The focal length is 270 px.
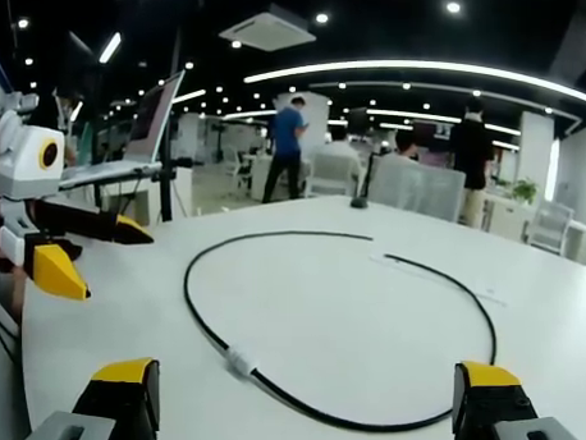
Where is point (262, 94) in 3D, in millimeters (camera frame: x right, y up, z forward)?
(-693, 2901, 5740)

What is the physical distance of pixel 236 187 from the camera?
4.809 meters

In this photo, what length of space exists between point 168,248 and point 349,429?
17.49 inches

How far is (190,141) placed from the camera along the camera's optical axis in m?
5.498

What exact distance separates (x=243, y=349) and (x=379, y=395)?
0.134 metres

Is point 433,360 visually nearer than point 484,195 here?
Yes

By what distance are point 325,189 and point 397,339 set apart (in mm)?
2655

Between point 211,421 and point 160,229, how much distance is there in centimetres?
51.2

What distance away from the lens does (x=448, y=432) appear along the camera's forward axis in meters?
0.144

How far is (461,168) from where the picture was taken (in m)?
2.360

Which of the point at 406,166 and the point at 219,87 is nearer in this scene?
the point at 406,166

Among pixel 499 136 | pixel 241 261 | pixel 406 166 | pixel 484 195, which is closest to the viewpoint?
pixel 241 261

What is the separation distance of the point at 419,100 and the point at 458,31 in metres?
3.003

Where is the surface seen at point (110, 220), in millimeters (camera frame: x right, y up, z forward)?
(-195, 2, 244)

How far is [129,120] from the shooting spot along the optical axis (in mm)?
4618

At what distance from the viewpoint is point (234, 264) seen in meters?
0.453

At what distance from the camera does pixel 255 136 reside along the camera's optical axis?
18.720ft

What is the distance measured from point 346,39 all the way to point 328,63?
80.3cm

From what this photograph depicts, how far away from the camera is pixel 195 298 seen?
1.093 feet

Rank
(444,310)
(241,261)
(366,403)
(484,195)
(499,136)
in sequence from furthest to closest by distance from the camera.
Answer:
(499,136)
(484,195)
(241,261)
(444,310)
(366,403)

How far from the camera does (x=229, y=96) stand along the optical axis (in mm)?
5621

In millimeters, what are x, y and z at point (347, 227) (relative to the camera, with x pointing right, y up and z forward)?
(149, -19, 733)

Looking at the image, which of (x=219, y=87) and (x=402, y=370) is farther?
(x=219, y=87)
